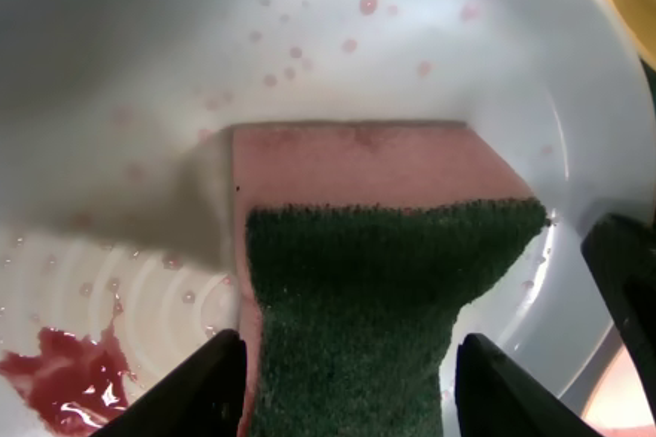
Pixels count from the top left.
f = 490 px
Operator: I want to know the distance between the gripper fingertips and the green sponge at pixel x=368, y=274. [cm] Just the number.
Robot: 2.6
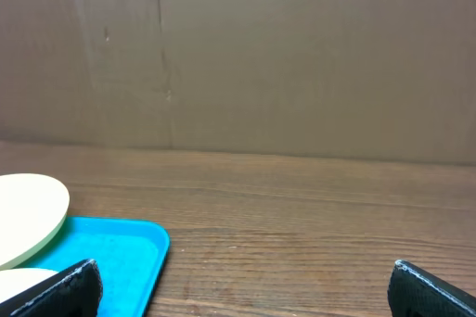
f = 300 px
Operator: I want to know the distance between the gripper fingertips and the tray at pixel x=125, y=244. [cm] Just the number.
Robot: 31.4
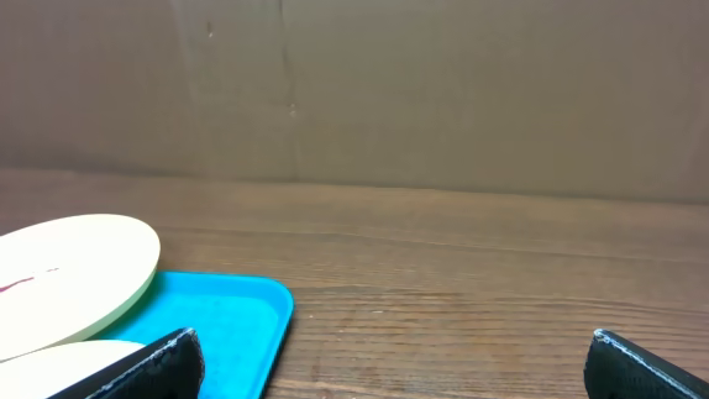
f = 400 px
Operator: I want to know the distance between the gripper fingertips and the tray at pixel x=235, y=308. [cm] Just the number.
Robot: 31.4
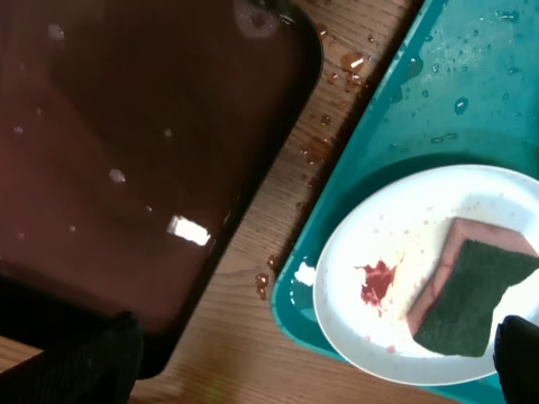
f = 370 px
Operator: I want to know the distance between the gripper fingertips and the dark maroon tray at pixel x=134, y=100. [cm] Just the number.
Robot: 19.2
